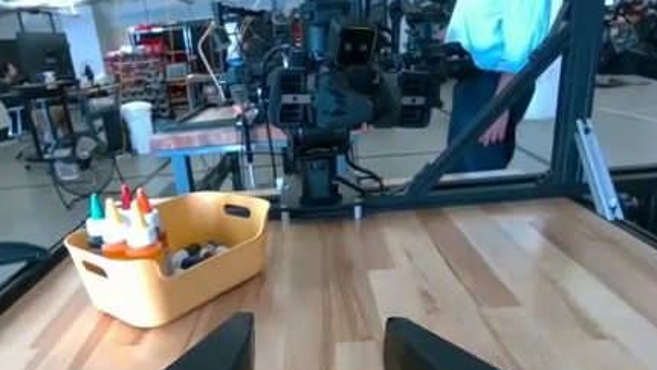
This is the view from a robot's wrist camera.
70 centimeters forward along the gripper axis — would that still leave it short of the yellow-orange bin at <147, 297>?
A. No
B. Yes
A
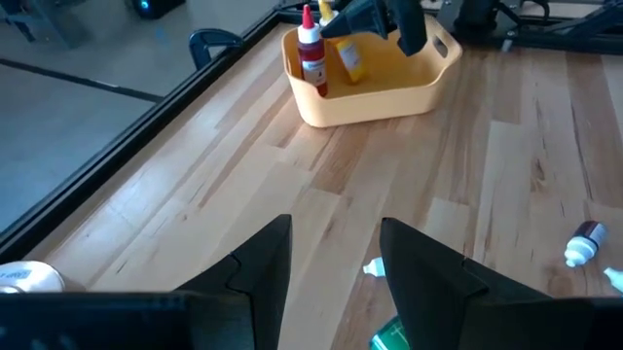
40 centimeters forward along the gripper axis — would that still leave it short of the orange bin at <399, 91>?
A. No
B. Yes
A
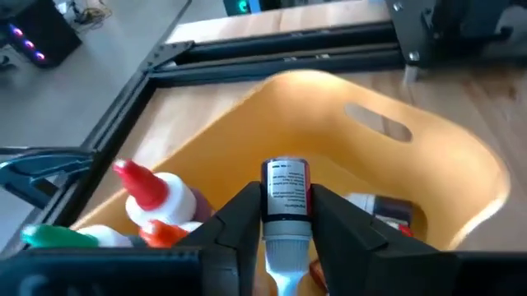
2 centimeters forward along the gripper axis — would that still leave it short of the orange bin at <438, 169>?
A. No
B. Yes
B
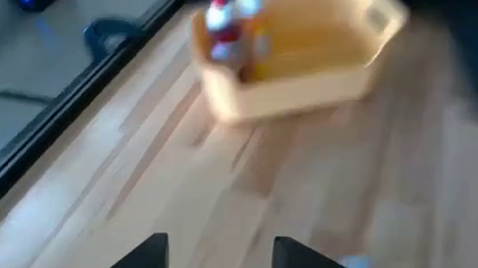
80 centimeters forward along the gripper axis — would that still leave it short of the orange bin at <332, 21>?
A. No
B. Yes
A
